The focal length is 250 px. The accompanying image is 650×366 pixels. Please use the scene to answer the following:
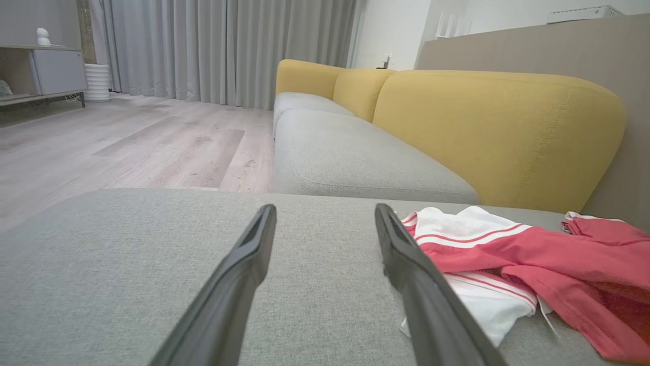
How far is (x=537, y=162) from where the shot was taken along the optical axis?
0.631 metres

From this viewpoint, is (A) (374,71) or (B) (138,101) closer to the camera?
(A) (374,71)

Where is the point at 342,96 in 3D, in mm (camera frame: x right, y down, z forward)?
(158, -935, 2354)

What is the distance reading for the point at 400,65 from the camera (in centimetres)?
195.3

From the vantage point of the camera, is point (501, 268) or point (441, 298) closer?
point (441, 298)

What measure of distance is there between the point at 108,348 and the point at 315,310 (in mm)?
149

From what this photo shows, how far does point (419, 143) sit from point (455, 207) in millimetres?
693

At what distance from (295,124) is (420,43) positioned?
124.5cm

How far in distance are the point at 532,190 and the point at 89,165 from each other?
6.030 ft

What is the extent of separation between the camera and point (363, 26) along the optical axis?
2.843 meters

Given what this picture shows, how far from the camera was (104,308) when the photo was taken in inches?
7.36

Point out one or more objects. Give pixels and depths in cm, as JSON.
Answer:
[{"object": "garment", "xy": [508, 253], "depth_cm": 26.9}, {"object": "yellow backrest", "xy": [482, 126], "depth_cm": 77.6}]

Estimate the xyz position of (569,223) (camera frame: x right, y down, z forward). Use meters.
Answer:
(0.445, 0.054, 0.434)

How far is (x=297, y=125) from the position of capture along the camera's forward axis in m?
1.056

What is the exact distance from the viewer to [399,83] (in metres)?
1.343

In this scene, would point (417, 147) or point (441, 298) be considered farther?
point (417, 147)

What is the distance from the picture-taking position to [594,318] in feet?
0.705

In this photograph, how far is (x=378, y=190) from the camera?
62.1 centimetres
